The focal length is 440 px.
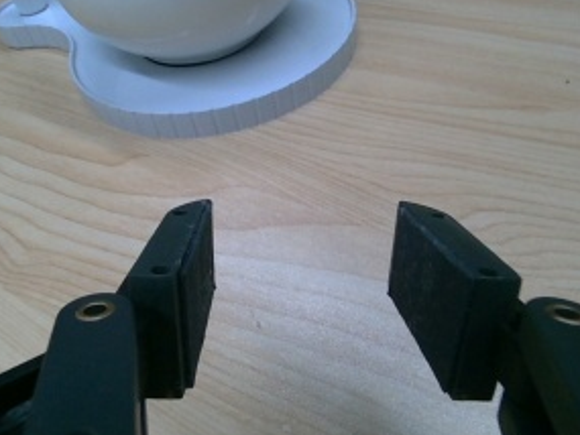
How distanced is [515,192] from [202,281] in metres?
0.14

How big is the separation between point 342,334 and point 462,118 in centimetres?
12.0

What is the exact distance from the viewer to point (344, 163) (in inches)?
7.70

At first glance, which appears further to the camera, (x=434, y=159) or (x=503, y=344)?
(x=434, y=159)

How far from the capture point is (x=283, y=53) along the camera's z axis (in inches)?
9.02

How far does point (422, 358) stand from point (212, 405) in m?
0.07

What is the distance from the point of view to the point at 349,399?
5.26 inches

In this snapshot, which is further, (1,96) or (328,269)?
(1,96)

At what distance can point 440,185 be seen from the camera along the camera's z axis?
0.599ft

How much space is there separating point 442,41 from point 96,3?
17.7 cm

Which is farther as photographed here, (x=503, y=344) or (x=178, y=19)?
(x=178, y=19)

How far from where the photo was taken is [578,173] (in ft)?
0.59

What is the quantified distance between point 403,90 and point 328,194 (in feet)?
0.25

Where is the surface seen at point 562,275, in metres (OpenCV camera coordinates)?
(0.092, 0.020, 0.153)

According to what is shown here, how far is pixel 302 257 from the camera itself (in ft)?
0.55

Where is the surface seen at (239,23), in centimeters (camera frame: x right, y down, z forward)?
(-2.3, -8.8, 20.0)

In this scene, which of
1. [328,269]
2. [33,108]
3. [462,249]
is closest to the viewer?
[462,249]

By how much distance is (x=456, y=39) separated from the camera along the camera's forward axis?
24.6 centimetres

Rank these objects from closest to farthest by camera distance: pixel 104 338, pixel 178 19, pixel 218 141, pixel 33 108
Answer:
pixel 104 338 < pixel 178 19 < pixel 218 141 < pixel 33 108

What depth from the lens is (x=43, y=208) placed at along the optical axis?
0.20m

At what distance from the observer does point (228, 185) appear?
19.3 centimetres

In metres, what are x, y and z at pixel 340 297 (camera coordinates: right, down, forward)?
(0.018, 0.028, 0.155)

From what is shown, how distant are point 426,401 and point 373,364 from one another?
1.8cm
